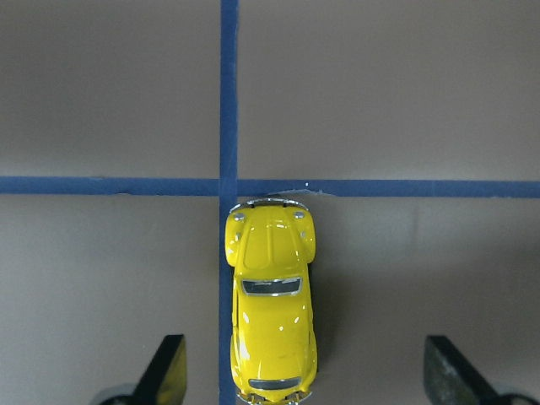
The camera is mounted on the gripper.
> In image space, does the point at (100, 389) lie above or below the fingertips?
below
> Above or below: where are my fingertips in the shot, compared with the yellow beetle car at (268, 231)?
below
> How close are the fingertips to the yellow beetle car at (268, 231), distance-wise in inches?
2.3 inches
